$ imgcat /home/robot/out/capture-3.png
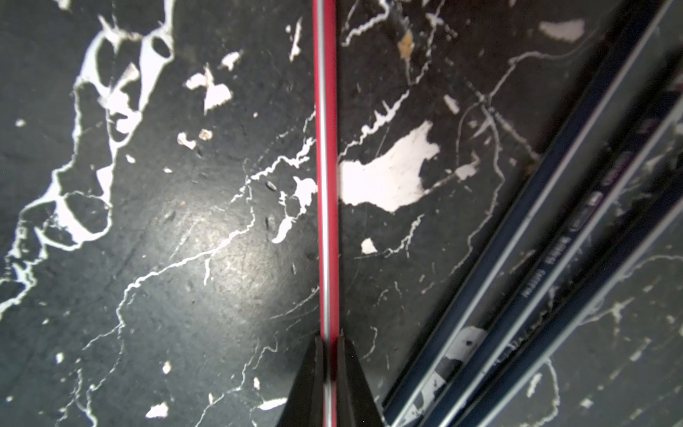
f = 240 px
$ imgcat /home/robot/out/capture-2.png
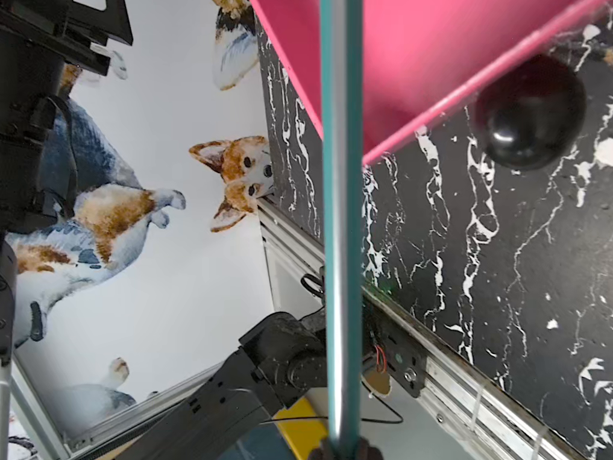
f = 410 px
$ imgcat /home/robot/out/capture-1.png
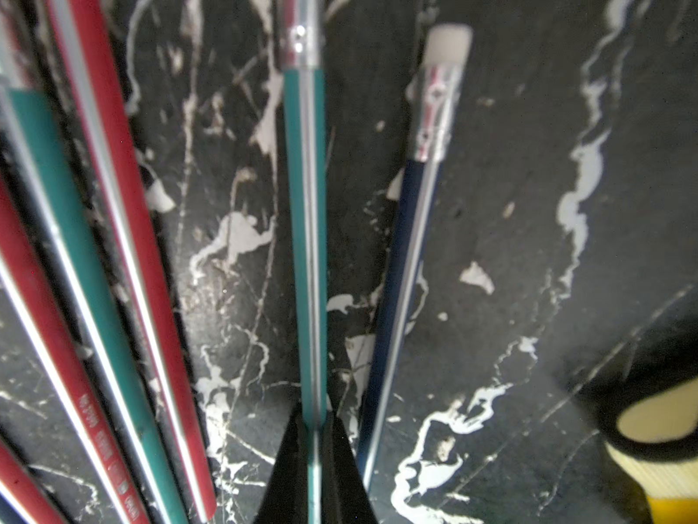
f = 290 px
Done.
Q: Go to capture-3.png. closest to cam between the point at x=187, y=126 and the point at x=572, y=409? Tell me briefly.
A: The point at x=187, y=126 is closest.
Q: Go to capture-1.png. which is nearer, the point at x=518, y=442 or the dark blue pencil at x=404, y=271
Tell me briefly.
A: The closer one is the dark blue pencil at x=404, y=271.
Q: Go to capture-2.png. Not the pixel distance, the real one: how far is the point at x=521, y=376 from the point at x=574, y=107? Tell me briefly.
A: Approximately 27 centimeters.
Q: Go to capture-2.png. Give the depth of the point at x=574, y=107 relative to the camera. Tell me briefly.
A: That's 10 centimeters.
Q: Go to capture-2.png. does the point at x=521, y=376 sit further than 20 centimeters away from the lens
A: Yes.
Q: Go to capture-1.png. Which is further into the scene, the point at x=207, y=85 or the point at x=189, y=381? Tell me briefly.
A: My answer is the point at x=189, y=381.
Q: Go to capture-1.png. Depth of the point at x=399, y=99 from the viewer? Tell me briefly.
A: Looks like 5 centimeters.
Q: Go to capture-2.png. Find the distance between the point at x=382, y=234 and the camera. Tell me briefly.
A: The depth is 43 centimeters.
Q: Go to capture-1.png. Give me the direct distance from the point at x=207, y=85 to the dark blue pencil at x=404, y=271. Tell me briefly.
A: 5 centimeters
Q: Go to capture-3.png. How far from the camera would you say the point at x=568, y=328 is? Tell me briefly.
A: It's roughly 9 centimeters from the lens.
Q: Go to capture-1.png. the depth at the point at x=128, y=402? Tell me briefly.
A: Its depth is about 7 centimeters.
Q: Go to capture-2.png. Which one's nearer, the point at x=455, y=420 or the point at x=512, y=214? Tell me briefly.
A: The point at x=512, y=214, by the look of it.
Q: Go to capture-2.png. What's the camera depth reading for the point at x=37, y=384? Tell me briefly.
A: I'd estimate 65 centimeters.
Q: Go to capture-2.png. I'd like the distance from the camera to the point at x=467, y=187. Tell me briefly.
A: Depth: 31 centimeters.
